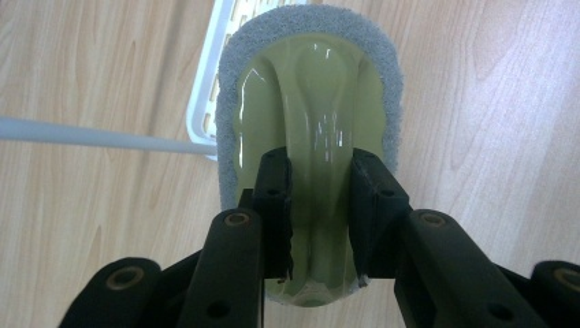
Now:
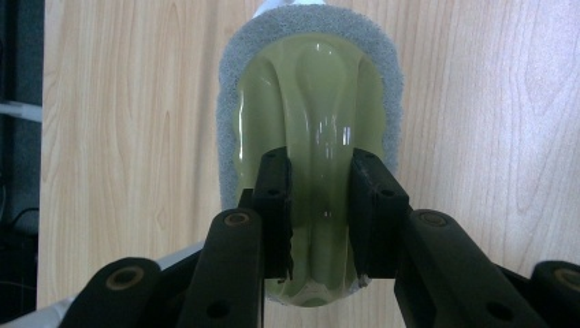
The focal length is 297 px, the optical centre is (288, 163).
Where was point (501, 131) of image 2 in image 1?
[446, 92]
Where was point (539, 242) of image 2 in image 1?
[465, 198]
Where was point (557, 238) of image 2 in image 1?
[480, 195]
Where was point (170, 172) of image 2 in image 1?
[127, 104]
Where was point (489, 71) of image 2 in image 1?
[443, 35]
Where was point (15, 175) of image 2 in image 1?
out of view
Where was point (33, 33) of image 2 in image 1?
out of view
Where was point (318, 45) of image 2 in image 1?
moved
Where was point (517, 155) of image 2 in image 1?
[457, 115]
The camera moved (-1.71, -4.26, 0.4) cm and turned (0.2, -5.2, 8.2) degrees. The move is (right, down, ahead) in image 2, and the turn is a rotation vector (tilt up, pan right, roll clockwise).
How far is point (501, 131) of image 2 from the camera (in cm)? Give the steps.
In image 1: (446, 92)
Lens distortion: small
Corrected for the turn = (446, 92) rotated by (-0.2, 5.2, -8.2) degrees = (470, 64)
Disparity in y = 64 - 131 = -67 px
Pixels from centre = 64 - 163 = -99 px
Depth = (focal length × move down - pixels from centre × move ahead) / disparity = (297 × (-4.26) - (-99) × 0.4) / (-67) = (-1265.22 - (-39.6)) / (-67) = -1225.62 / (-67) = 18.3 cm
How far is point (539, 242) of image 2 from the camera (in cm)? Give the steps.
In image 1: (465, 198)
Lens distortion: small
Corrected for the turn = (465, 198) rotated by (-0.2, 5.2, -8.2) degrees = (507, 172)
Disparity in y = 172 - 242 = -70 px
Pixels from centre = 172 - 163 = 9 px
Depth = (focal length × move down - pixels from centre × move ahead) / disparity = (297 × (-4.26) - 9 × 0.4) / (-70) = (-1265.22 - 3.6) / (-70) = -1268.82 / (-70) = 18.1 cm
